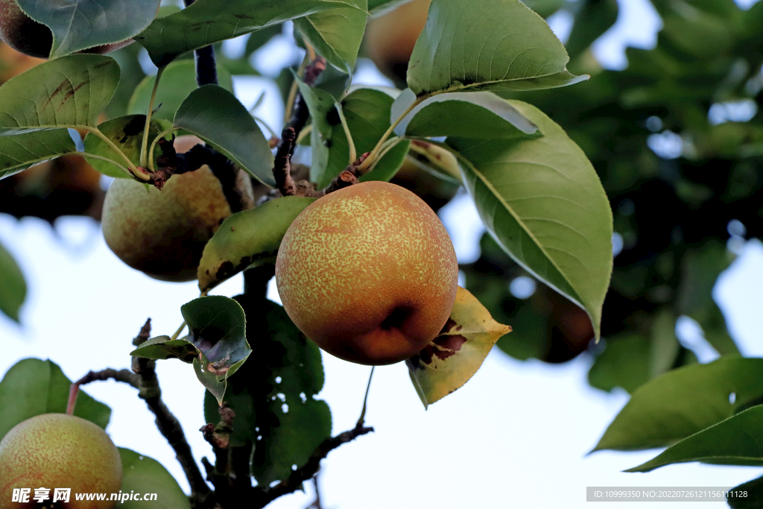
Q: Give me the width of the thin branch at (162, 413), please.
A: Approx. 7 millimeters
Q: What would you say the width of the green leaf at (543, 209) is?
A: Approx. 55 millimeters
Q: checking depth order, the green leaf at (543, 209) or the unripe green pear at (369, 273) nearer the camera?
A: The unripe green pear
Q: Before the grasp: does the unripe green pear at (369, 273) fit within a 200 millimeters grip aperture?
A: Yep
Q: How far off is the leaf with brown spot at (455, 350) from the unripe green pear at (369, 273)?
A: Approx. 82 millimeters
